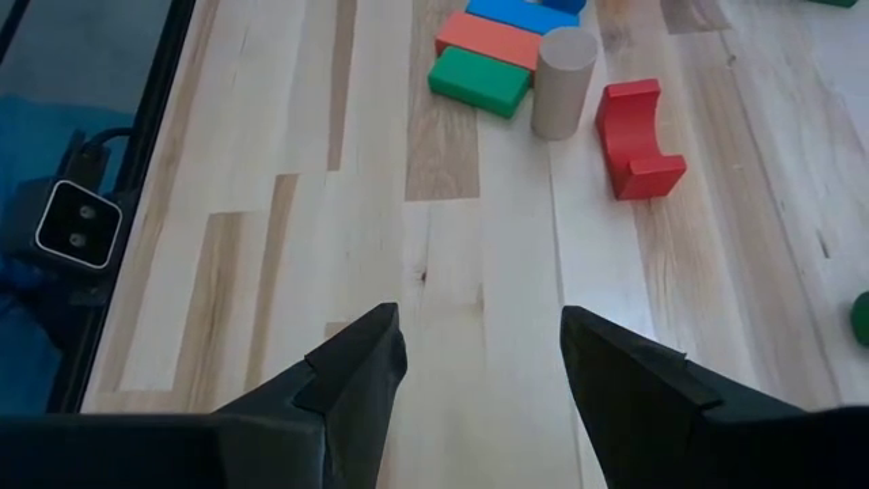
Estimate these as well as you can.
Q: Roughly where is the wood cylinder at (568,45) relative to the camera, in centimeters? Use x right, y down, z forward for the axes and give x, y, z.
A: (6.5, -10.4, 22.6)
Q: the fingertips are the origin. camera axes are x right, y down, z forward. where is the red arch, in centimeters?
A: (9.6, -5.8, 11.9)
